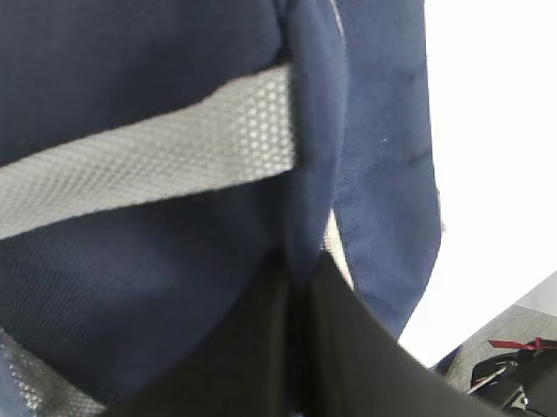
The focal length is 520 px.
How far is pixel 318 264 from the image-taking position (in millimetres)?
110

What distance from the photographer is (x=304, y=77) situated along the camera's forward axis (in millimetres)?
104

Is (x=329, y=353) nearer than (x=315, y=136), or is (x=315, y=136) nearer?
(x=329, y=353)

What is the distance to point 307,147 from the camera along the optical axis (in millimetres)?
108

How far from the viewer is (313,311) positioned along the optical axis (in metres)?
0.093

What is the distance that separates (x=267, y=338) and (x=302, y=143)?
43 mm

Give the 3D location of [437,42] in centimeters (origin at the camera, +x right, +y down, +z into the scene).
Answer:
(13.6, -14.3, 43.9)

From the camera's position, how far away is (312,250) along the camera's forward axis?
11.1cm

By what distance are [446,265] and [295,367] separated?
1.325 feet

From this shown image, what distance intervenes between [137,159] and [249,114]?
24 millimetres

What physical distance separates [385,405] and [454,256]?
45.6 cm

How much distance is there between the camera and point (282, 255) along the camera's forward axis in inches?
4.51

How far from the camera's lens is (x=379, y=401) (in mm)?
64

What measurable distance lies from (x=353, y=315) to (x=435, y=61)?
394mm

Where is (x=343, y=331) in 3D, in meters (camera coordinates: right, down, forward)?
(0.010, 0.019, 0.084)

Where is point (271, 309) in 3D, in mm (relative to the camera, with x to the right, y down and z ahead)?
(-1, 17, 91)

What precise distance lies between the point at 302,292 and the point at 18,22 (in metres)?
0.084

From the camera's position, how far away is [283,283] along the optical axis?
0.102m

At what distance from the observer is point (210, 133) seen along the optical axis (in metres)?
0.104

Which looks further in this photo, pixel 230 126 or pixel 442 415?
pixel 230 126

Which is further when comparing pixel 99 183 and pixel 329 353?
pixel 99 183
